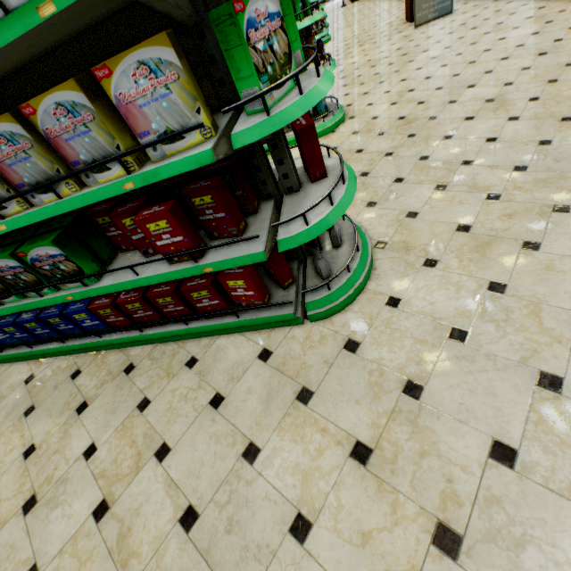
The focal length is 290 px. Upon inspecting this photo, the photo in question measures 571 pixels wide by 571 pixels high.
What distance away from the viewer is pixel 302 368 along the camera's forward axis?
6.21 feet

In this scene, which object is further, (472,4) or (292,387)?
(472,4)

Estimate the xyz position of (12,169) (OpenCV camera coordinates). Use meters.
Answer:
(-1.37, -0.58, 1.43)

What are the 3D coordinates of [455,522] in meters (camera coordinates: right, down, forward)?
(0.71, 0.99, 1.19)

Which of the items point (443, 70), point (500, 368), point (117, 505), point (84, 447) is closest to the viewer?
point (500, 368)

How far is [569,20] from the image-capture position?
4211 mm

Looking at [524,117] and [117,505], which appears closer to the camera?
[117,505]

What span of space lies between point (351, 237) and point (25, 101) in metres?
2.31

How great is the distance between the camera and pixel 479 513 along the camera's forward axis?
1.19m

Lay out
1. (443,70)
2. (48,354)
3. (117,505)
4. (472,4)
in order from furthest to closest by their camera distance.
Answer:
1. (472,4)
2. (443,70)
3. (48,354)
4. (117,505)

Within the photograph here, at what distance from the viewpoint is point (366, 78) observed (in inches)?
222

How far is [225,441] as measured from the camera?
174cm

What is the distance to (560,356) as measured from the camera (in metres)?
1.46

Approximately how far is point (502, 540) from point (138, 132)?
7.43 feet

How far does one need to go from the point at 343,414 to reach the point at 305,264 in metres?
1.27

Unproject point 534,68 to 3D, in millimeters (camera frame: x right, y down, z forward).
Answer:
(3142, -2738, 3598)

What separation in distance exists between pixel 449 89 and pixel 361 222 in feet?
9.78

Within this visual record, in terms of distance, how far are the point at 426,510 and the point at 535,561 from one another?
1.19 feet

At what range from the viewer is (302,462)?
5.01 ft

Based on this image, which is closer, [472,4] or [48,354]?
[48,354]

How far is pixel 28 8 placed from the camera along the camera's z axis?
91cm

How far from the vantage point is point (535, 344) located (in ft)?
5.02

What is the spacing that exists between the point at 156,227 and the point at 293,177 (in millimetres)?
917
